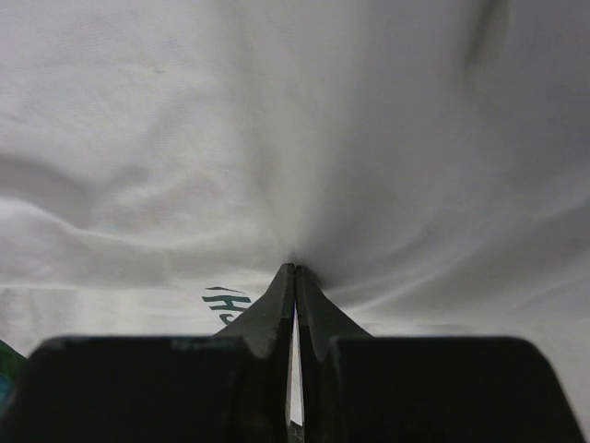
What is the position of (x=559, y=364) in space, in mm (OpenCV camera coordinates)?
(111, 59, 153)

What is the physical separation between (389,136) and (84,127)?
0.347 ft

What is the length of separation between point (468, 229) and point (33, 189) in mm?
180

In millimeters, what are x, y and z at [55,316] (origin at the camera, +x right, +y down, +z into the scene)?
(-176, 66, 259)

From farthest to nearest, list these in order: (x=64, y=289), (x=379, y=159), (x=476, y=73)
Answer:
(x=64, y=289), (x=379, y=159), (x=476, y=73)

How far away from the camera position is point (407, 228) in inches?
4.76

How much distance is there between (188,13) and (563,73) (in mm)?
90

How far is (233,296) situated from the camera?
190 mm

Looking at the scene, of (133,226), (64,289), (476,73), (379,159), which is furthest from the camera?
(64,289)

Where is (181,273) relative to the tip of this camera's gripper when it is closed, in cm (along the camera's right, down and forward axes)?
(-5.7, 0.5, 3.2)

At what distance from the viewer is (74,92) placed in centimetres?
11.8

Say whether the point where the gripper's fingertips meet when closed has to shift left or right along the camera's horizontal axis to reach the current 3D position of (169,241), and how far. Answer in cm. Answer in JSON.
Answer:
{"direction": "left", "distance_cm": 5.6}

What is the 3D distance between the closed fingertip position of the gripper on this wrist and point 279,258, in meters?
0.009

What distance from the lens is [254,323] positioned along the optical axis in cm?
8.6

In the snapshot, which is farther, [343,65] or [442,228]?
[442,228]

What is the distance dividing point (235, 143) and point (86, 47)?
0.05m

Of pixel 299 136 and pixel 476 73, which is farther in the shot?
pixel 299 136

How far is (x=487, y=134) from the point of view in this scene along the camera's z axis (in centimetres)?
9.3

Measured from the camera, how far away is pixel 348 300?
0.15 metres

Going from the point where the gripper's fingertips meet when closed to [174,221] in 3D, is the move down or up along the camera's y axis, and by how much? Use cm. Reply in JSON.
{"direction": "up", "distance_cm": 2.1}

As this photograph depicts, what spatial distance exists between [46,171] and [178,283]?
0.08m

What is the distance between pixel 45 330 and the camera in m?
0.28

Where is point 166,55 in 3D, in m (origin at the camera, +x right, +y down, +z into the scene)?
(-0.038, -0.048, 0.102)

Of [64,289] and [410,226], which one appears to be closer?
[410,226]

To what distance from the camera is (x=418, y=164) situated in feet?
0.34

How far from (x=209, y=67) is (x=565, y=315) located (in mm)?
149

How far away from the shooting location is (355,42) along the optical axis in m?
0.09
